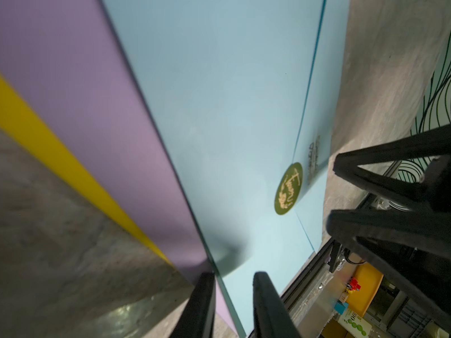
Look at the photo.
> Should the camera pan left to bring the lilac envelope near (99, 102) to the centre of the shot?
yes
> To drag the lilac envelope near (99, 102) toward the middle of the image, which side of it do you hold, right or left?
right
